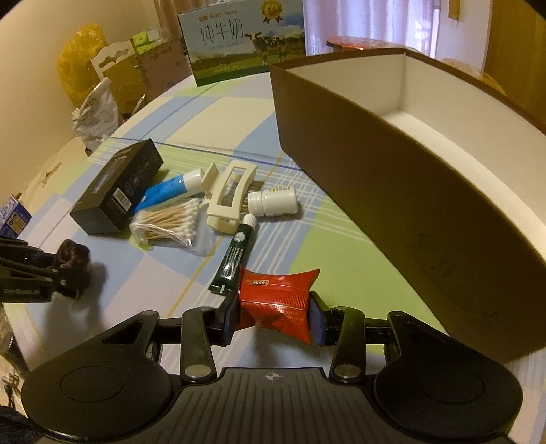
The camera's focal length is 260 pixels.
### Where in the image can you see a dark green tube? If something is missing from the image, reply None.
x=235, y=254

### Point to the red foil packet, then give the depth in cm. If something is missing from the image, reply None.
x=276, y=302, 13.1 cm

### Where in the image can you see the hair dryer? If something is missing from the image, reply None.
None

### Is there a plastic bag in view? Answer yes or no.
yes

